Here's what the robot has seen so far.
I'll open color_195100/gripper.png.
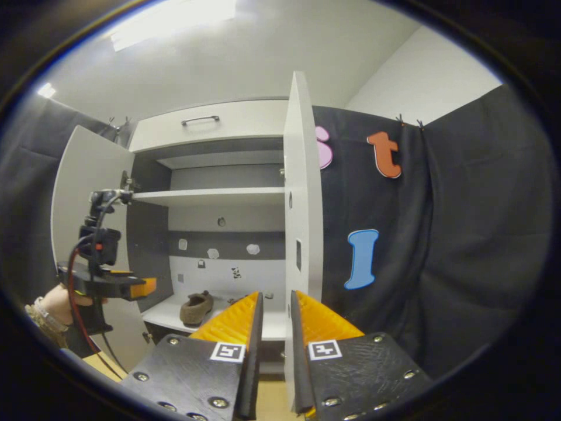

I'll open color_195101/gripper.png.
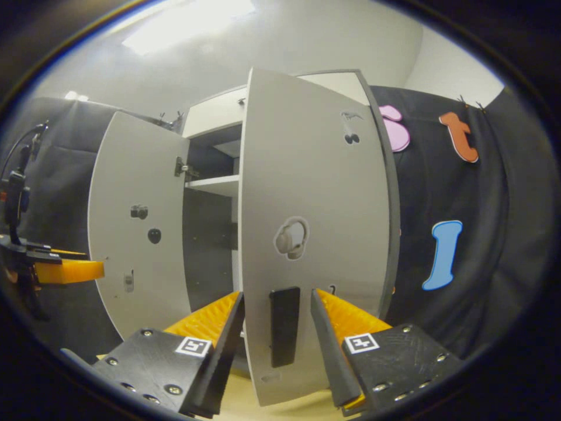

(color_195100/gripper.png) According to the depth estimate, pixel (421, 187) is 74.1 centimeters from the camera.
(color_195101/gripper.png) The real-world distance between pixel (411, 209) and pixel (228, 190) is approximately 60.2 centimeters.
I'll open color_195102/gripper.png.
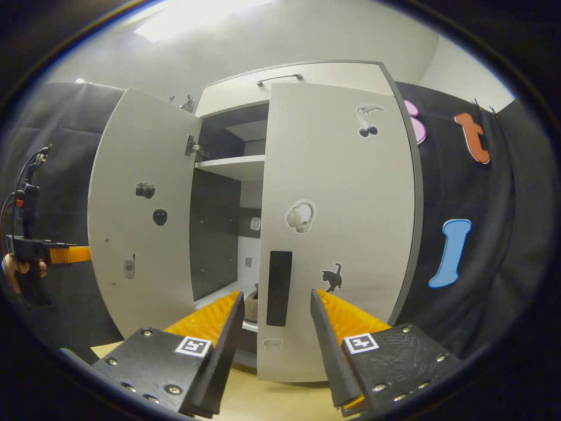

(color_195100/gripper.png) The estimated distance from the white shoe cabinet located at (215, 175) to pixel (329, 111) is 63.4 centimeters.
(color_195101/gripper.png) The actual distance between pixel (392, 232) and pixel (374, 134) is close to 19.7 centimeters.
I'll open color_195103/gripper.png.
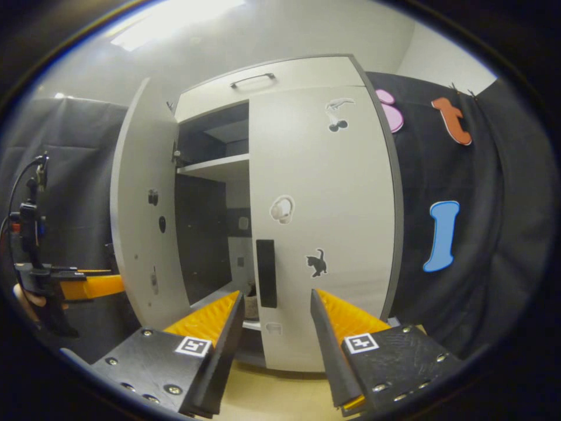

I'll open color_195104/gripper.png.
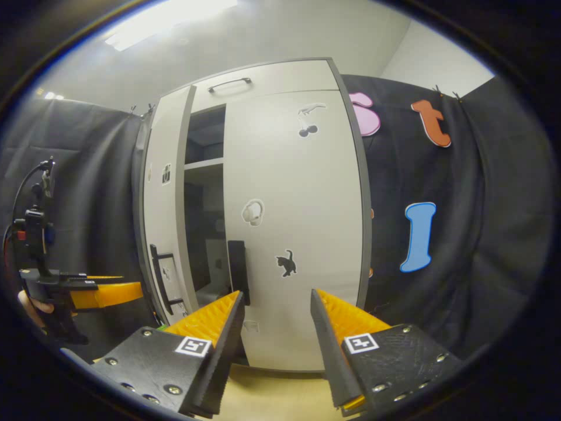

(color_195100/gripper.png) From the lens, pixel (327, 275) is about 70.9 centimeters away.
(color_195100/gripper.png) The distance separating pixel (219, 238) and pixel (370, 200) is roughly 63.4 centimeters.
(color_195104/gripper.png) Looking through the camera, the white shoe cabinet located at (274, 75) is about 35.4 centimeters away.
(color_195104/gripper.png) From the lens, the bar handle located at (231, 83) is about 37.2 centimeters away.
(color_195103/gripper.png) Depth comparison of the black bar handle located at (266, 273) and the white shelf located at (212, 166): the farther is the white shelf.
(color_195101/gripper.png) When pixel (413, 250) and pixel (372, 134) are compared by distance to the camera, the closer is pixel (372, 134).
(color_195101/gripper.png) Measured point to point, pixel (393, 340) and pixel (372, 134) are 33.3 centimeters apart.
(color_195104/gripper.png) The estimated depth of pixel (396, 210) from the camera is 56.7 centimeters.
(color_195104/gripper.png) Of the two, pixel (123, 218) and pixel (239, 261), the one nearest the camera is pixel (239, 261).
